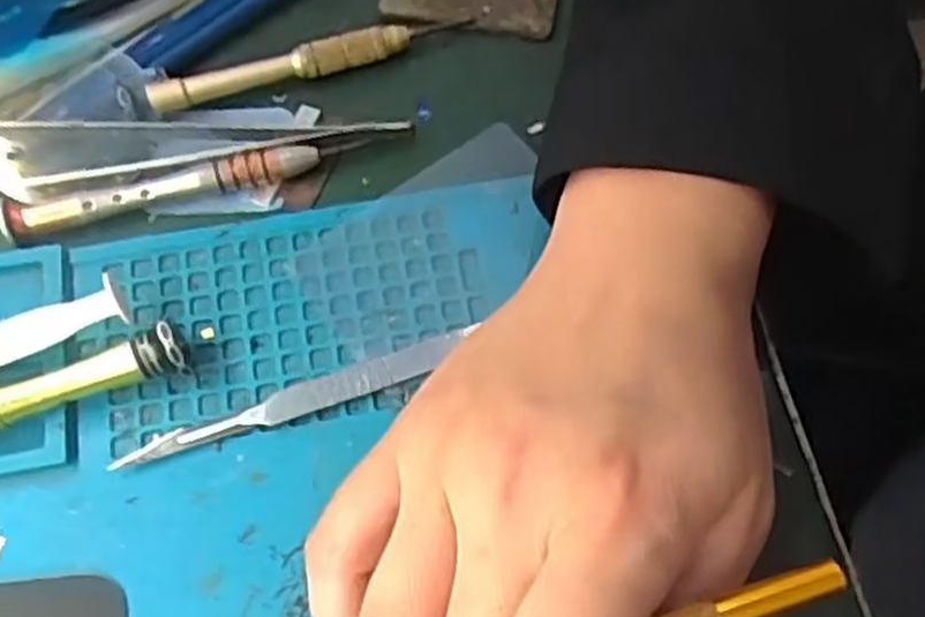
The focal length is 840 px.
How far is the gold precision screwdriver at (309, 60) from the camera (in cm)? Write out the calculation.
Opposite edges: (148, 101), (475, 19)
Actual span parallel to the image plane ~ 11.0 cm
Span in the image = sqrt((475 - 148)**2 + (101 - 19)**2) = 337 px
Distance from the camera = focal length * actual span / span in the image = 840 * 11.0 / 337 = 27.4 cm
